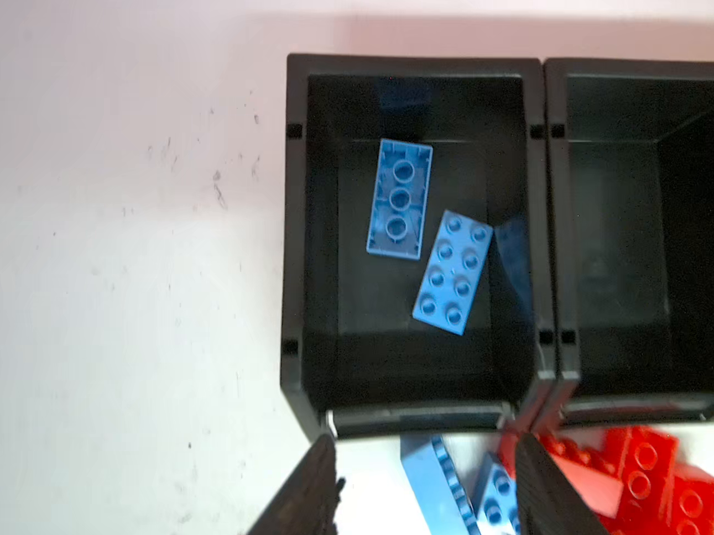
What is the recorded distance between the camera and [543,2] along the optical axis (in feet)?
0.773

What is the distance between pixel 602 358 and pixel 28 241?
0.370 metres

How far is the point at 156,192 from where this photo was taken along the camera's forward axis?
263mm

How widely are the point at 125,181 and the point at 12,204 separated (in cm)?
6.9

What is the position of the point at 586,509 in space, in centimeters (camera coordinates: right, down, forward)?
(4.3, 4.2, 6.5)

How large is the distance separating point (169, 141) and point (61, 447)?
7.31 inches

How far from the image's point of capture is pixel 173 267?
0.260 m

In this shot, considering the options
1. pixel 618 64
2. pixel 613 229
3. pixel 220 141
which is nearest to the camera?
pixel 618 64

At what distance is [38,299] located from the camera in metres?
0.269

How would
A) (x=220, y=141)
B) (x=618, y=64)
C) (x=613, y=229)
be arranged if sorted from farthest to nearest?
(x=220, y=141), (x=613, y=229), (x=618, y=64)

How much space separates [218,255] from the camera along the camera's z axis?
0.256 m

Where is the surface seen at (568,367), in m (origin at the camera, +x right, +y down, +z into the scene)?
(0.096, 0.043, 0.157)

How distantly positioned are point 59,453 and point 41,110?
201 mm

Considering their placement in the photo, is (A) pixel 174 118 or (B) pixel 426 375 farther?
(A) pixel 174 118

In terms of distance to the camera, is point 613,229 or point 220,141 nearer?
point 613,229

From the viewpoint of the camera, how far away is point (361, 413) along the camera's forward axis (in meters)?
0.199

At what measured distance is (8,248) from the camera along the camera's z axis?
273 mm

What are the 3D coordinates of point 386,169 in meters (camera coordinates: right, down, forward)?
(0.020, -0.058, 0.231)

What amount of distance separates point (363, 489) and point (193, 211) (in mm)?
196

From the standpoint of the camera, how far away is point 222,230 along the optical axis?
25.7cm

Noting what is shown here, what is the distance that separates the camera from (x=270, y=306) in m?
0.251

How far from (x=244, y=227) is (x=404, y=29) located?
166mm

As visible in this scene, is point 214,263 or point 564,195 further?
point 214,263
